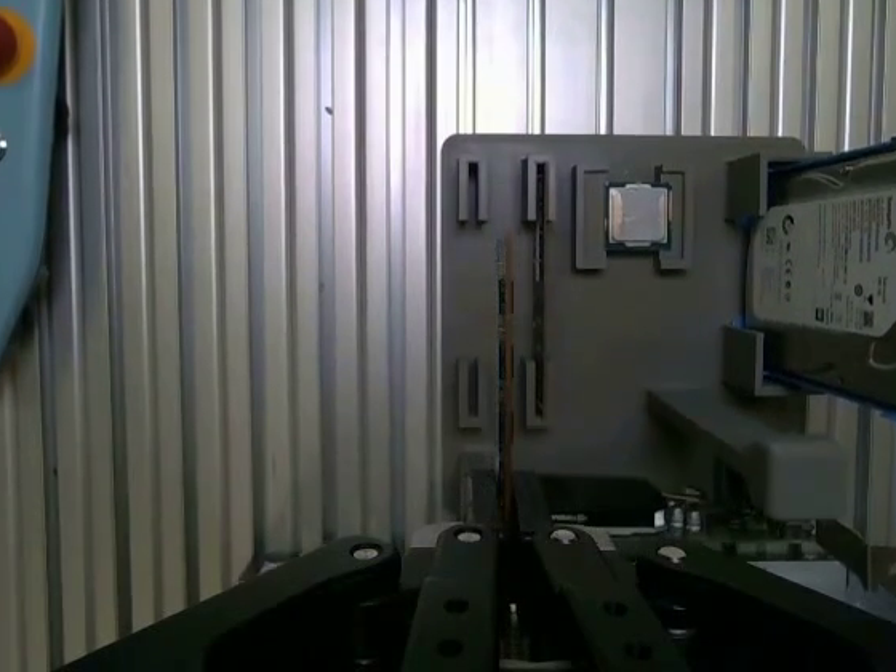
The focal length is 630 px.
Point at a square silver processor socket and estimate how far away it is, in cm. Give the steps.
Pixel: (639, 208)
Opposite edges: (638, 184), (638, 247)
Size in pixels = 247 - 184 = 63 px
Actual size ≈ 3.4 cm
Distance = focal length × actual size / size in pixels = 630 × 3.4 / 63 = 34.0 cm
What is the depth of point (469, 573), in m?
0.101
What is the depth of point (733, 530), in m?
0.295
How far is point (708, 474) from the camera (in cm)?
36.3
